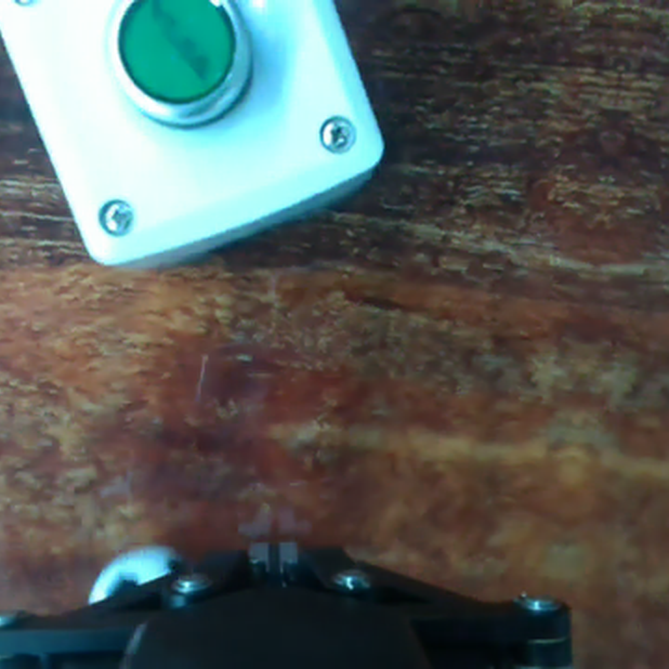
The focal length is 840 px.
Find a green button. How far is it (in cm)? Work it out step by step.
Location: (177, 43)
Edge pixels: (119, 52), (233, 52)
Apparent size = 233 − 119 = 114 px
Physical size ≈ 2.3 cm
Depth = focal length × physical size ÷ apparent size = 840 × 2.3 ÷ 114 = 16.9 cm
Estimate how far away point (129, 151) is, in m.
0.182
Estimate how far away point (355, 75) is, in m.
0.184
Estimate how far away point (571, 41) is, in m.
0.254
